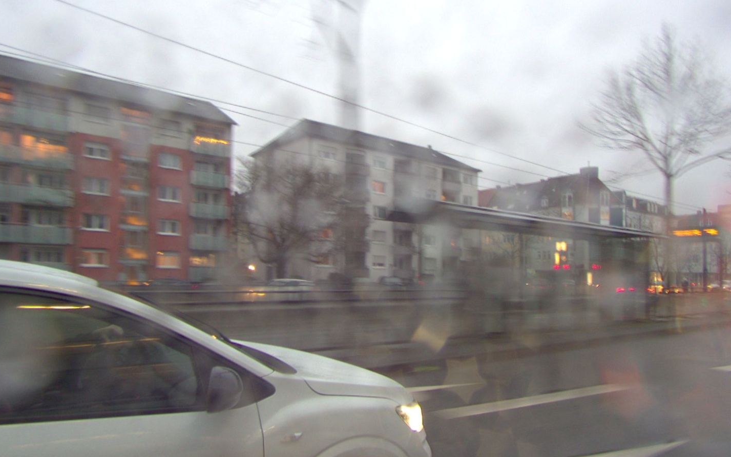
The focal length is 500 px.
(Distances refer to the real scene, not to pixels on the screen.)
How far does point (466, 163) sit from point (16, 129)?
161ft

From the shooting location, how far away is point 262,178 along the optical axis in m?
48.6

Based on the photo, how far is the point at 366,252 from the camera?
2157 inches

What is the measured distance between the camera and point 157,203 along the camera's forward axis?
40.2m

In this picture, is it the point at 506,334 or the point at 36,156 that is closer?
the point at 506,334

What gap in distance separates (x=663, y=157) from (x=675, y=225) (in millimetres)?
4447

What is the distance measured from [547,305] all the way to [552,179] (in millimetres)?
24741

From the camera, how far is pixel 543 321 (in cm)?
1147

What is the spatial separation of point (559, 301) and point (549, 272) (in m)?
0.74

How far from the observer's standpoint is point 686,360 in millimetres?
8454

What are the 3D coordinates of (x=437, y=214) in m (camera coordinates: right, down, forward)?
(1.59, -0.29, 11.47)

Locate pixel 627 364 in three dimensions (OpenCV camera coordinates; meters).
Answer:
(4.02, 2.02, 7.95)

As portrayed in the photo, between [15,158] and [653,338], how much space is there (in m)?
38.7

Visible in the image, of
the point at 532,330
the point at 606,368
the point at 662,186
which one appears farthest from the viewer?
the point at 662,186

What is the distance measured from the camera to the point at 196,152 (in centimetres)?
4379

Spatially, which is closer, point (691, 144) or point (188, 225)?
point (691, 144)

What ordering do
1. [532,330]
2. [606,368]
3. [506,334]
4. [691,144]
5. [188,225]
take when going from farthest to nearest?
[188,225] → [691,144] → [532,330] → [506,334] → [606,368]

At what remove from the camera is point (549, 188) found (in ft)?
114

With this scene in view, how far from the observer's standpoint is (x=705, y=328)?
44.1 feet

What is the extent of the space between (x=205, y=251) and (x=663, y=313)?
3629 centimetres

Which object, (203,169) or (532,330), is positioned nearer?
(532,330)

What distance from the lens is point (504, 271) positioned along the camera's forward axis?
37.1 feet

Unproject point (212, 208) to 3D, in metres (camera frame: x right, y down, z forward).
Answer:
(-13.33, -1.69, 43.10)
